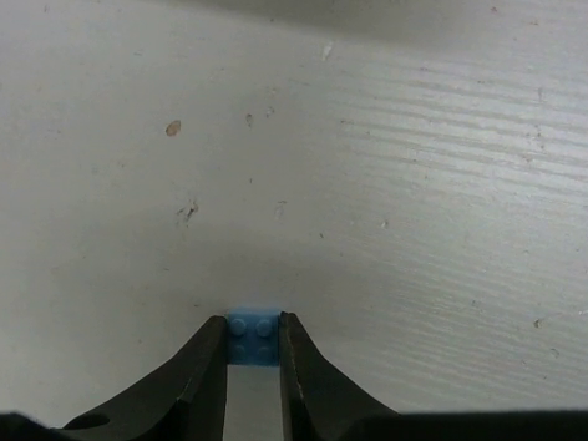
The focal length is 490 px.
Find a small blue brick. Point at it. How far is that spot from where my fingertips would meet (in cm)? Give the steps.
Where the fingertips would meet: at (254, 326), depth: about 14.9 cm
Small blue brick: at (251, 328), depth: about 15.0 cm
Forward = object depth - fingertip depth = 15.0 - 14.9 = 0.1 cm
Right of the fingertips: about -0.1 cm
Down from the fingertips: about 0.1 cm
Total distance = sqrt(forward^2 + right^2 + down^2) = sqrt(0.1^2 + (-0.1)^2 + 0.1^2) = 0.2 cm
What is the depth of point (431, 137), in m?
0.142
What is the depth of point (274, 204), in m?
0.151
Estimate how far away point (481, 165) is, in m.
0.140
